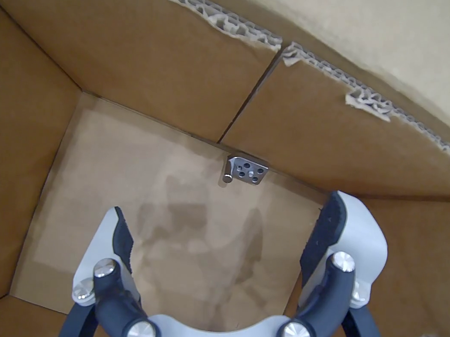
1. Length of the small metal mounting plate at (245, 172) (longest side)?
about 4.5 cm
